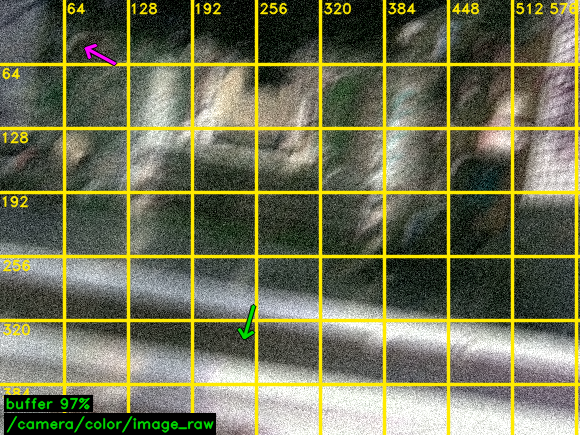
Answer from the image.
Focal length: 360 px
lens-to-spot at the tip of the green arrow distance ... 0.090 metres.
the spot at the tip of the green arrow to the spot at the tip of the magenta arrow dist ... 0.221 metres.
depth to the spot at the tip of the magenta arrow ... 0.222 metres.
